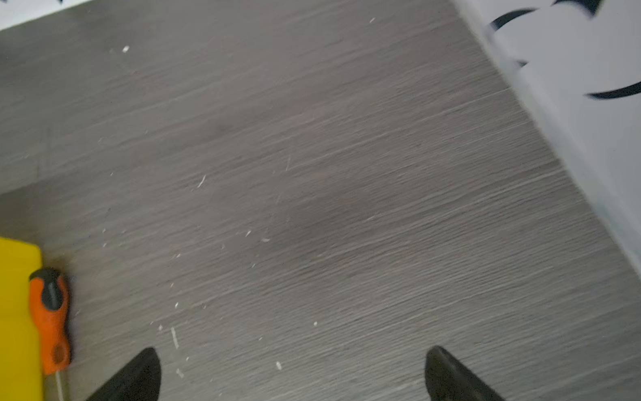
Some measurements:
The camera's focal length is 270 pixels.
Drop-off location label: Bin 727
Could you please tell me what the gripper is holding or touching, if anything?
Nothing that can be seen.

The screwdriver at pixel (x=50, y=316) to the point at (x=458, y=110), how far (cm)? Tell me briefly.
About 42.0 cm, straight-line.

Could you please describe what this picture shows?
A scuffed grey wood-grain surface is seen from above, with an orange and black screwdriver beside a yellow object at the left, white objects at the top corners, and two dark gripper tips at the bottom edge.

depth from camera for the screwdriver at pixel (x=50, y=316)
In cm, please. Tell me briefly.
Close to 22.0 cm.

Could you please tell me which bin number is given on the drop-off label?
The label gives bin number 727.

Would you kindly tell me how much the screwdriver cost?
I'm sorry, but I can't tell its price from the photo.

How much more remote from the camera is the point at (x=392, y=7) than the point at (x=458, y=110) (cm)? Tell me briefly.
4.7 cm more distance.

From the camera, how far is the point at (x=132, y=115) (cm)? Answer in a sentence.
Its depth is about 29.8 cm.

